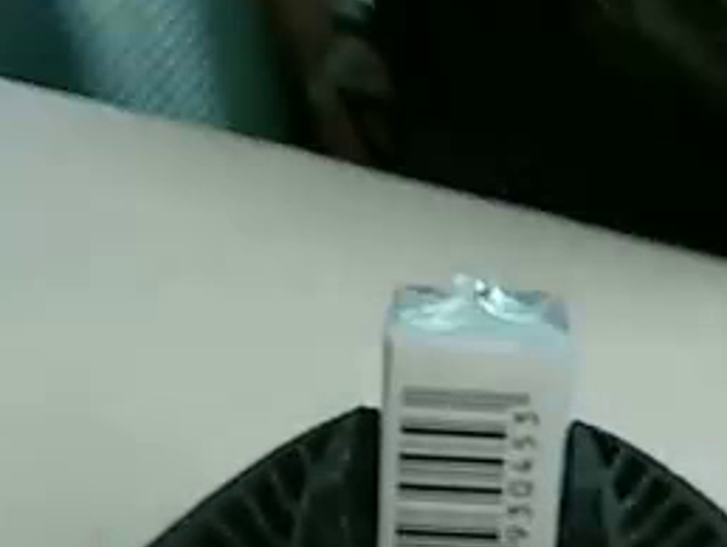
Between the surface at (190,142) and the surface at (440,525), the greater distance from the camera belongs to the surface at (190,142).
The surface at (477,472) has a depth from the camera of 12.5 cm.
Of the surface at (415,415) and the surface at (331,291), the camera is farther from the surface at (331,291).
